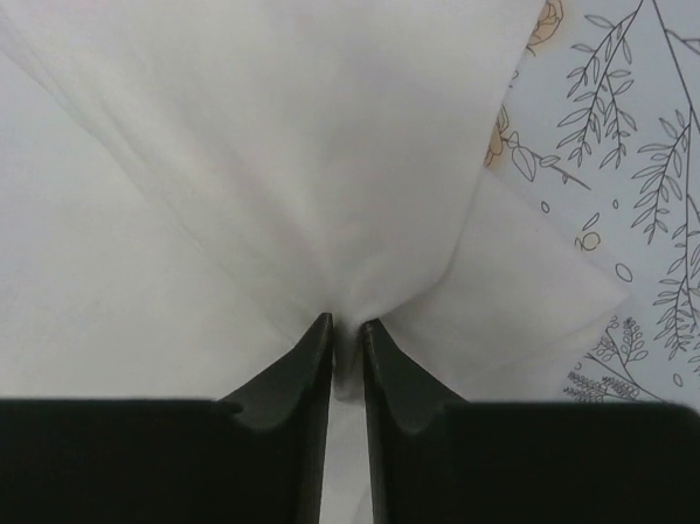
[request] How far does the surface at (454, 287) lie from the point of view of this shot?
(A) 6.1 in
(B) 12.3 in
[reply] A
[request] Tell me whether the surface at (593, 221) is closer to the camera than the surface at (115, 363).
(A) Yes
(B) No
[reply] A
[request] Depth-wise, the surface at (125, 320) or the surface at (490, 95): which comes first?
(A) the surface at (125, 320)
(B) the surface at (490, 95)
[reply] B
